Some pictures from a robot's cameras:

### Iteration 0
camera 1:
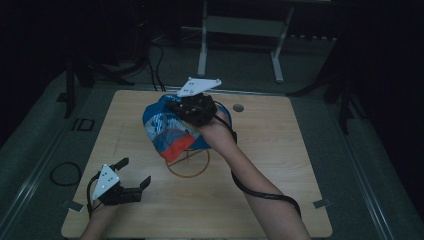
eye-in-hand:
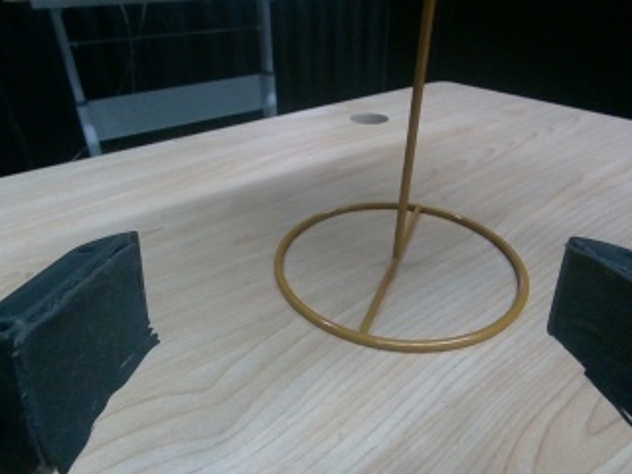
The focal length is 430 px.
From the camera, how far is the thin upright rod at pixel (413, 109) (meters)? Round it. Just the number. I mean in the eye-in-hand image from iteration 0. 0.23
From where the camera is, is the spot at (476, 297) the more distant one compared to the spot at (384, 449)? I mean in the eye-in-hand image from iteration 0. yes

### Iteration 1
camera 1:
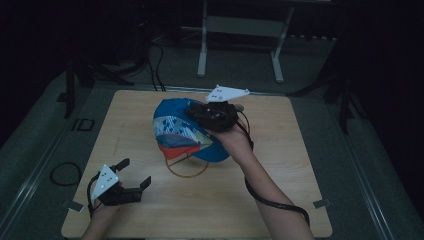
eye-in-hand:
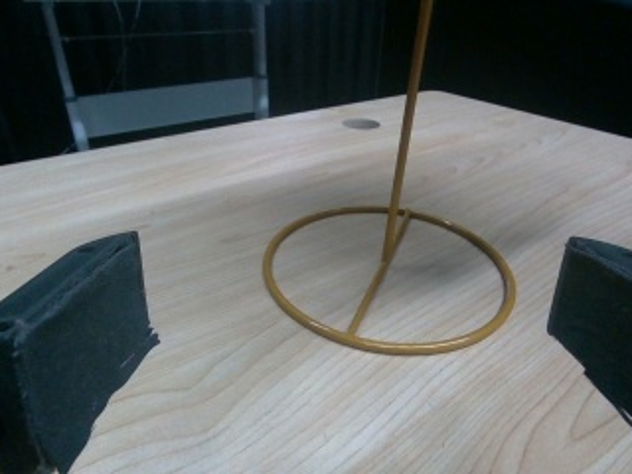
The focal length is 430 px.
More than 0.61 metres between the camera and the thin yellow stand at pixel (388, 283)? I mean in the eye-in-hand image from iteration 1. no
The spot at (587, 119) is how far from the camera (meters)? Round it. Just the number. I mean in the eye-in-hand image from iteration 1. 1.21
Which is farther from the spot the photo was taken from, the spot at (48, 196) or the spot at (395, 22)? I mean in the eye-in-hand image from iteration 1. spot at (395, 22)
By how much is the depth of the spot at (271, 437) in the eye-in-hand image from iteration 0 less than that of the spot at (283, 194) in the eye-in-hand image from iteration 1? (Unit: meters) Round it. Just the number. 0.20
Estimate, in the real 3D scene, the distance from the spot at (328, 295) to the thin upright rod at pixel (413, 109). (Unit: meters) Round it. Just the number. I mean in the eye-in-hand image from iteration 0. 0.12
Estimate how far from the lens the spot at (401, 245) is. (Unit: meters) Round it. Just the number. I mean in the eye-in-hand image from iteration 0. 0.28
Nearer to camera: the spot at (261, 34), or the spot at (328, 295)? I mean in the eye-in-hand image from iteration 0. spot at (328, 295)
